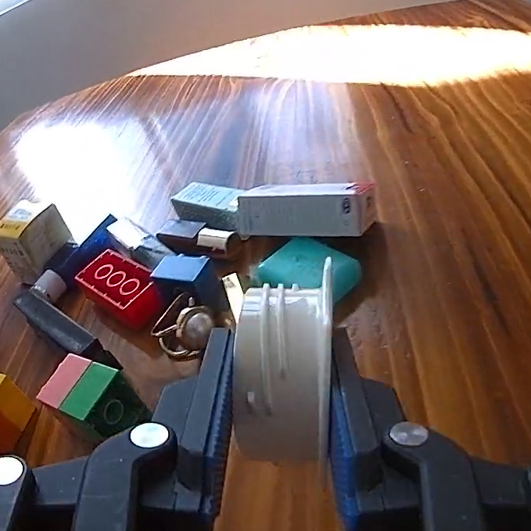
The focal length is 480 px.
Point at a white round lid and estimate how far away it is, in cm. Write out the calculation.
Pixel: (281, 375)
Edge pixels: (234, 359), (331, 362)
Size in pixels = sqrt((331 - 234)^2 + (362 - 359)^2) = 97 px
Actual size: about 2.1 cm
Distance from the camera = focal length * actual size / size in pixels = 480 * 2.1 / 97 = 10.4 cm
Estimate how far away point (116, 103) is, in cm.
69.2
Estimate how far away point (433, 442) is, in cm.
7.4
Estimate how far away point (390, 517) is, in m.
0.064
